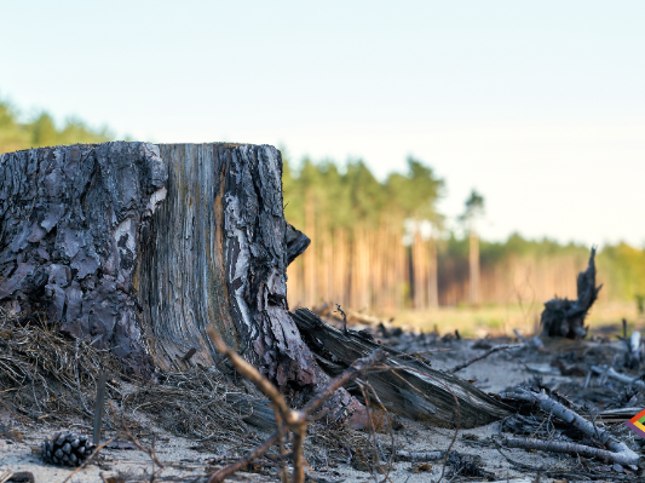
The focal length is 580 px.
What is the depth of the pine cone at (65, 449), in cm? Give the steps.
Opposite edges: (41, 445), (93, 451)
Physical size: about 22.9 cm
Apparent size = sqrt((93 - 41)^2 + (451 - 445)^2) = 52 px
Distance = focal length * physical size / apparent size = 580 * 22.9 / 52 = 255.4 cm
